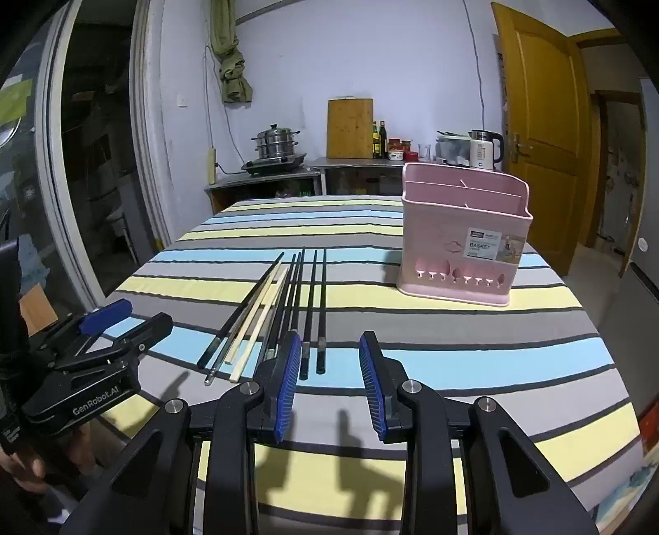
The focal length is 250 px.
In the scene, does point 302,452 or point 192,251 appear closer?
point 302,452

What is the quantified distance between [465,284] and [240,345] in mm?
244

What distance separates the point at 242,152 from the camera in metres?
1.698

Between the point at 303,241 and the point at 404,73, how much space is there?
1.603m

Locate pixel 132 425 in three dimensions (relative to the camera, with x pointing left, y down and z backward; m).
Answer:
(0.166, 0.127, -0.140)

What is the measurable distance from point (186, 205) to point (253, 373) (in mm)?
1384

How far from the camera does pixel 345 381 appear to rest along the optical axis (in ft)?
0.620

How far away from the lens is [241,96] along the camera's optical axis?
141.0 centimetres

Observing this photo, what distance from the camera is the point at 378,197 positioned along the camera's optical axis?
66.9cm

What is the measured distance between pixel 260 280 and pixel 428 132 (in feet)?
5.365

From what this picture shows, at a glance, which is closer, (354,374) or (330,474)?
(330,474)

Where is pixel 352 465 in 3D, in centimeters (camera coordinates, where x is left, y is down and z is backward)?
(-1.6, 12.0, -12.7)

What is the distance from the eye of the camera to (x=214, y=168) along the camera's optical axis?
1.361 m

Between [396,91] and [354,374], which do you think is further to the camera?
[396,91]

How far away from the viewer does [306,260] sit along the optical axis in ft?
1.217

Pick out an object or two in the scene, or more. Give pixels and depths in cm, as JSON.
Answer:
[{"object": "chopsticks", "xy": [280, 309], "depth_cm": 27.7}]

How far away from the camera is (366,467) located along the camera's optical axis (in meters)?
0.125

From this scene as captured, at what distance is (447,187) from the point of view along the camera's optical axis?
9.71 inches
